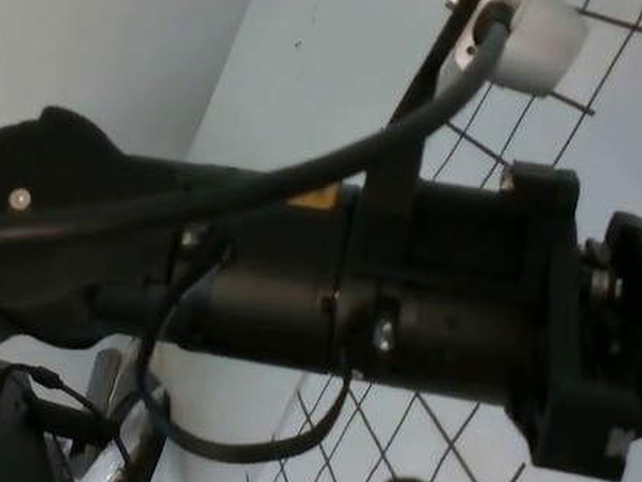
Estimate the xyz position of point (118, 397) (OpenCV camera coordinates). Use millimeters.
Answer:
(-236, 183, 1082)

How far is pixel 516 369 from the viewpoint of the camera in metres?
0.249

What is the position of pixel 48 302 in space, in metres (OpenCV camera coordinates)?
(-0.078, 0.018, 0.266)

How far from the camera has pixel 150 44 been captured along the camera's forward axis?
4.097 feet

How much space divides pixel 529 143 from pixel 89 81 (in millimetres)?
865

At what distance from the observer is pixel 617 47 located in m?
0.462

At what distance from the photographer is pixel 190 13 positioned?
124.9 cm

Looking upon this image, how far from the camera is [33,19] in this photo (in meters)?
1.192

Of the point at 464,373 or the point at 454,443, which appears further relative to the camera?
the point at 454,443

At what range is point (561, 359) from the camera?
0.227 m

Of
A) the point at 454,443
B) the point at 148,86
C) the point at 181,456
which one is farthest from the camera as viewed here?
the point at 148,86

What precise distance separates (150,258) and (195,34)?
1.042 m

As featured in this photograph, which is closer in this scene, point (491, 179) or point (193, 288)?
point (193, 288)

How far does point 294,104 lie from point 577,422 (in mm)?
674

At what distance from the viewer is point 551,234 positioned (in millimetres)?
251

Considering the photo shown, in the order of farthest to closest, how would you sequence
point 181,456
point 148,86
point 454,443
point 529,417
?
point 148,86 > point 181,456 > point 454,443 > point 529,417

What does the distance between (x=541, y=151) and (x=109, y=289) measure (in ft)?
0.930

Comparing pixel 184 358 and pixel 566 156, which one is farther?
pixel 184 358

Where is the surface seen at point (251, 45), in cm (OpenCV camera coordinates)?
(-8.1, -22.4, 109.7)

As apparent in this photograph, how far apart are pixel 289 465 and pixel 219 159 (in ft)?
1.668

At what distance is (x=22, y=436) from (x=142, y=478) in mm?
120

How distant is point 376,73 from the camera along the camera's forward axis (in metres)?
0.718

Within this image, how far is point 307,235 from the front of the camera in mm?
263
